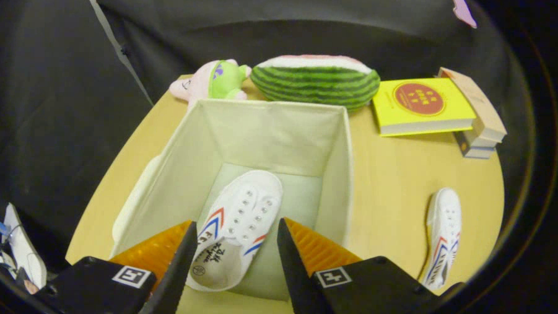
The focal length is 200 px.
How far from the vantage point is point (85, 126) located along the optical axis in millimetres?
483

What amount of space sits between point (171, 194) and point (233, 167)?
0.144m

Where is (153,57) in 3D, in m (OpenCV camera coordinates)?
(-0.479, -0.458, 0.581)

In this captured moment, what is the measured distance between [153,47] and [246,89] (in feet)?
1.536

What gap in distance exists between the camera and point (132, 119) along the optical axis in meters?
0.707

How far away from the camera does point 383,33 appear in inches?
17.50

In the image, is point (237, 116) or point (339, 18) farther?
point (339, 18)

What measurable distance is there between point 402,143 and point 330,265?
404 mm

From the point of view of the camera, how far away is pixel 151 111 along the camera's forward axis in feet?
1.509

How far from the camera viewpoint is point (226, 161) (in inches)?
13.11

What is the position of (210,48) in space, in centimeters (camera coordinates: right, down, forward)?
(-21.9, -42.8, 55.8)

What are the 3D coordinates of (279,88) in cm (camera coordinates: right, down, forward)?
(0.6, -15.8, 38.2)

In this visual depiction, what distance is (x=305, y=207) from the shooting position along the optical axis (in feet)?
0.973

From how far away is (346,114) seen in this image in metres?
0.200

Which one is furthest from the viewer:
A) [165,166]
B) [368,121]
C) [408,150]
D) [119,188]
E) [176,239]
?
[368,121]

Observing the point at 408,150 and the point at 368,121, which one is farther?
the point at 368,121

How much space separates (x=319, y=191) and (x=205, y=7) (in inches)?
26.08

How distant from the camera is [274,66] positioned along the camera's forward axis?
1.184ft

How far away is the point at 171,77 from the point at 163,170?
707 millimetres

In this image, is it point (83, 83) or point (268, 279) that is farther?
point (83, 83)

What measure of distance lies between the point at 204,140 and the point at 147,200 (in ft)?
0.416

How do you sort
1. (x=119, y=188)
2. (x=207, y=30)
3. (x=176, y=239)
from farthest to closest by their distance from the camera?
1. (x=207, y=30)
2. (x=119, y=188)
3. (x=176, y=239)

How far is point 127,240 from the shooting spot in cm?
12.4
